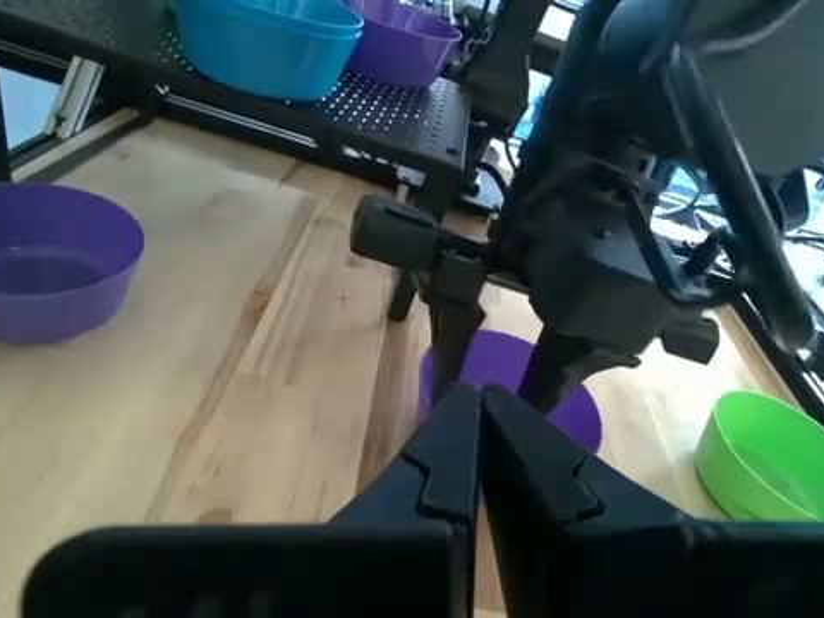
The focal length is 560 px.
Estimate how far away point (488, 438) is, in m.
0.086
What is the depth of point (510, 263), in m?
0.249
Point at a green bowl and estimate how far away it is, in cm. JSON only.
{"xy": [783, 474], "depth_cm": 42.5}
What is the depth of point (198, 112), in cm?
59.3
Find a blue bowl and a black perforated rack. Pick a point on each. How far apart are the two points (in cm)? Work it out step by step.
Blue bowl: at (268, 57), depth ≈ 32.4 cm
Black perforated rack: at (402, 126), depth ≈ 38.5 cm
Offset across the image ≈ 7.9 cm
Depth offset = 38.5 − 32.4 = 6.1 cm
Straight-line distance = √(offset across the image² + depth offset²) = √(7.9² + 6.1²) = 10.0 cm
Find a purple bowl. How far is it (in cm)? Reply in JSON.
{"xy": [16, 254], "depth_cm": 35.6}
